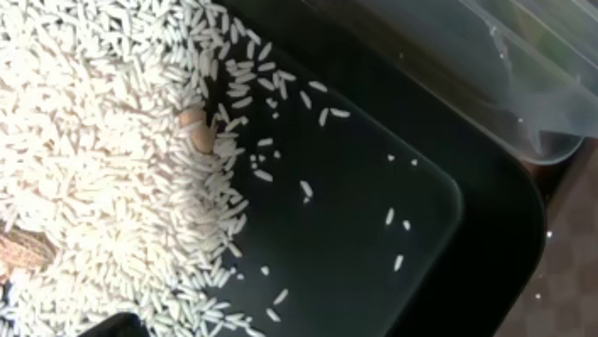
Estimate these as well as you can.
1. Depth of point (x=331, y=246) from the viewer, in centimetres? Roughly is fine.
approximately 20 cm
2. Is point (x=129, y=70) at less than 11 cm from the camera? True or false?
false
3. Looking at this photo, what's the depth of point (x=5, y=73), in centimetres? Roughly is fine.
approximately 18 cm
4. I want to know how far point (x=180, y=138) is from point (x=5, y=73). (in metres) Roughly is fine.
approximately 0.05 m
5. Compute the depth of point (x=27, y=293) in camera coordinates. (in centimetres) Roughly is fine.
approximately 19 cm
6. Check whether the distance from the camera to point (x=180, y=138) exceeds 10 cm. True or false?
true
